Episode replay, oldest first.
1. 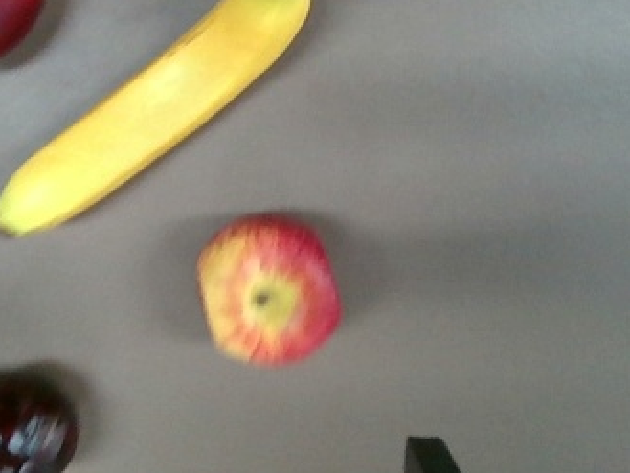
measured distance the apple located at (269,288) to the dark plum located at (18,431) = 146 mm.
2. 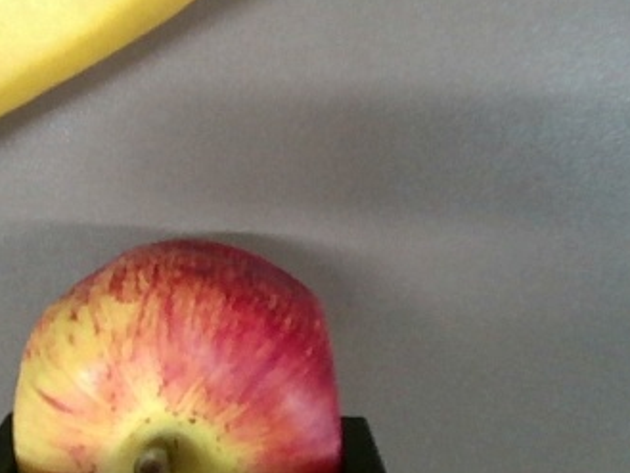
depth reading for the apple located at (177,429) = 132 mm.
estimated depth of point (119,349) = 132 mm.
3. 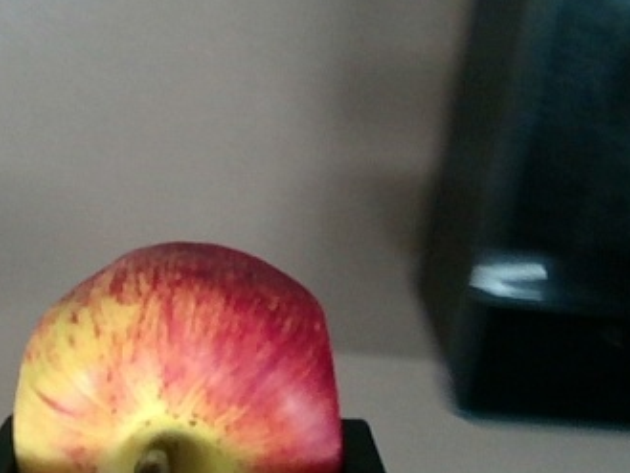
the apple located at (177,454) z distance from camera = 135 mm.
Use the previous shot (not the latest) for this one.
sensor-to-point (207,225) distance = 193 mm.
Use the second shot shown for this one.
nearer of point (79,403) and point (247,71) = Point (79,403).
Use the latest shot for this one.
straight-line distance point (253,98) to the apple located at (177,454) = 271 mm.
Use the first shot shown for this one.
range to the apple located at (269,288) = 341 mm.
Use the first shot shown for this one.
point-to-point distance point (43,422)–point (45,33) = 199 mm.
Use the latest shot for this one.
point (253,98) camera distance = 382 mm.
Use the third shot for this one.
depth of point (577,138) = 404 mm.
